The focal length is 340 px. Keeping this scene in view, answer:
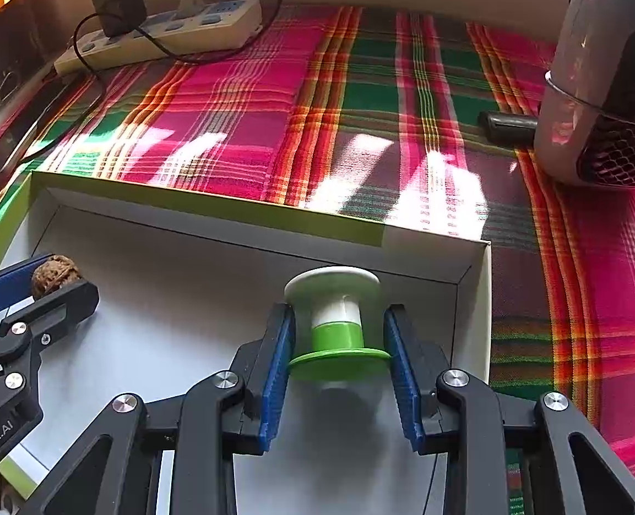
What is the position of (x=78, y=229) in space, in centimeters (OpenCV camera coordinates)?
(-14.0, -1.3, 16.2)

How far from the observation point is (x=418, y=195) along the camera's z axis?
16.2cm

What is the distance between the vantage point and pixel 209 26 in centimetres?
23.3

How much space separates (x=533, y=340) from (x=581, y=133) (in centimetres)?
10.3

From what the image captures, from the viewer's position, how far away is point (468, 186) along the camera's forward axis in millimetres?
163

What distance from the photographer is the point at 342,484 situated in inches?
4.05

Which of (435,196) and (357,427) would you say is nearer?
(357,427)

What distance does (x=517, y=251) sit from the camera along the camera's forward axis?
143 mm

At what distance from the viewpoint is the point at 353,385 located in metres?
0.120

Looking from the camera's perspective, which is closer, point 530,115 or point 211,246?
point 211,246

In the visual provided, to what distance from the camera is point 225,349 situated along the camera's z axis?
12.9 centimetres

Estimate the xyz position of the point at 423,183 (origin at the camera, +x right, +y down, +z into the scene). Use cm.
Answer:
(5.4, -3.8, 16.5)

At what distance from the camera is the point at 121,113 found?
8.48 inches

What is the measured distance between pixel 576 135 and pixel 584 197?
53 millimetres

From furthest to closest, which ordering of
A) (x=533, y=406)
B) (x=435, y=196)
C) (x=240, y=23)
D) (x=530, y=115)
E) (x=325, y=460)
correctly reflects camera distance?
1. (x=240, y=23)
2. (x=530, y=115)
3. (x=435, y=196)
4. (x=325, y=460)
5. (x=533, y=406)

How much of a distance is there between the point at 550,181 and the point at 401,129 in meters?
0.098

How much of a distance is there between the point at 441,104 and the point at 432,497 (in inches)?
8.70
